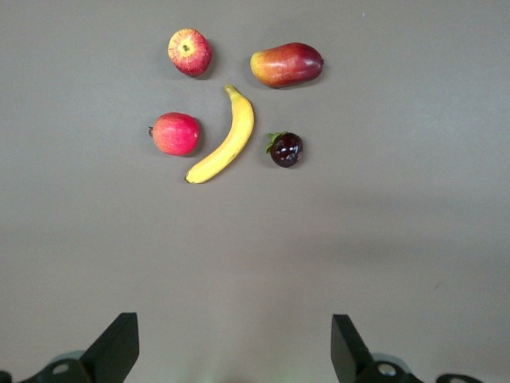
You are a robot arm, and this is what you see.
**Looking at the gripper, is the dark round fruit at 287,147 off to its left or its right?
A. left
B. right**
B

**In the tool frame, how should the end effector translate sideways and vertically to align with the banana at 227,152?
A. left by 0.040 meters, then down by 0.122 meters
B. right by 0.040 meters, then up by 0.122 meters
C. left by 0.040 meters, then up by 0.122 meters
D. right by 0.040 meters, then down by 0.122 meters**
C

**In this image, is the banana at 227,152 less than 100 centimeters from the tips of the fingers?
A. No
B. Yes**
B

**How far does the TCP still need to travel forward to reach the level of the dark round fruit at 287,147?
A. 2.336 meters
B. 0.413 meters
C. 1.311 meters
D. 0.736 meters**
B

